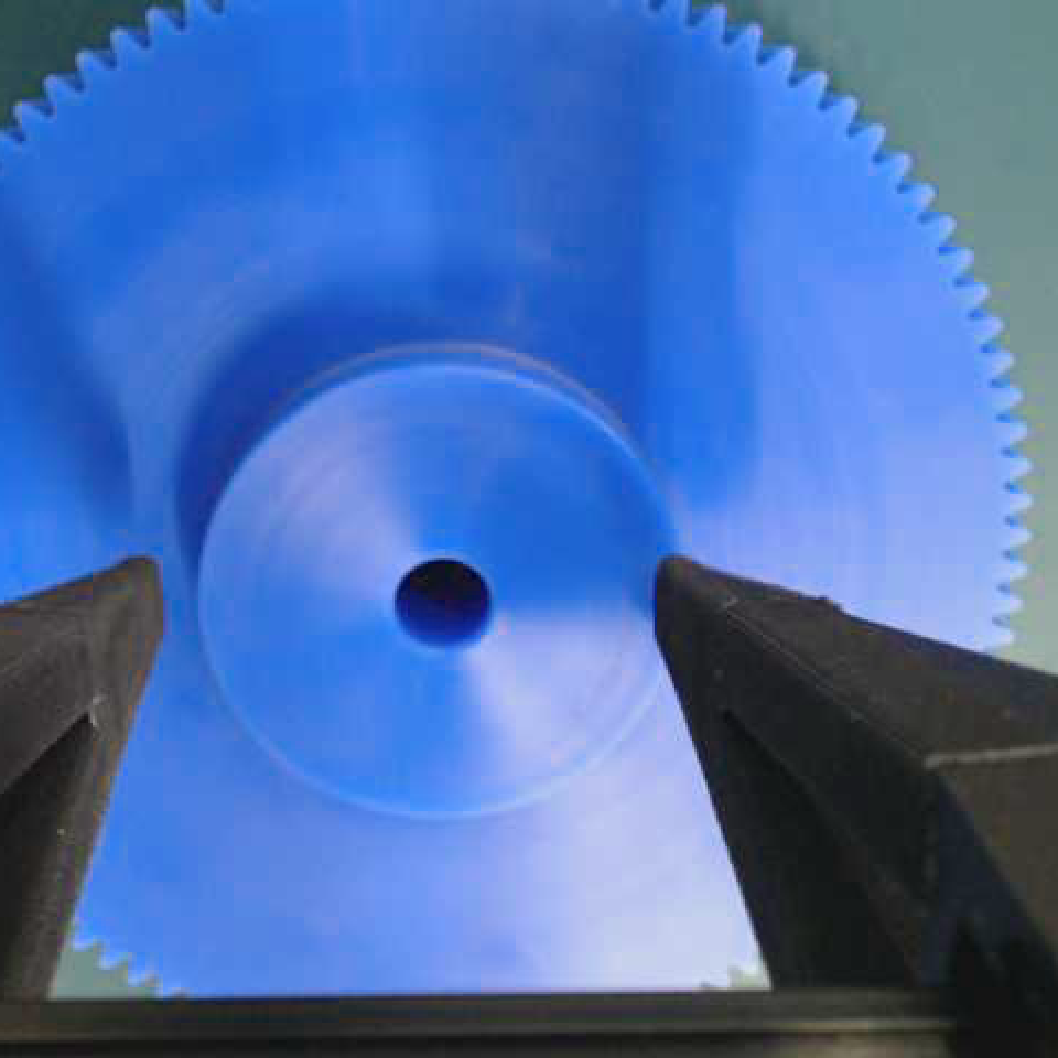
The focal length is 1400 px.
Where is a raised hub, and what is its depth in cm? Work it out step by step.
Location: (437, 587)
Endpoints: (408, 811), (456, 346)
Span in the image = √((456 - 408)² + (811 - 346)²) = 467 px
Actual span ≈ 6.2 cm
Depth = focal length × actual span / span in the image = 1400 × 6.2 / 467 = 18.6 cm
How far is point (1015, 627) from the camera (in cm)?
20.2
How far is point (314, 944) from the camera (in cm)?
20.1
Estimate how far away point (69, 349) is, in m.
0.18
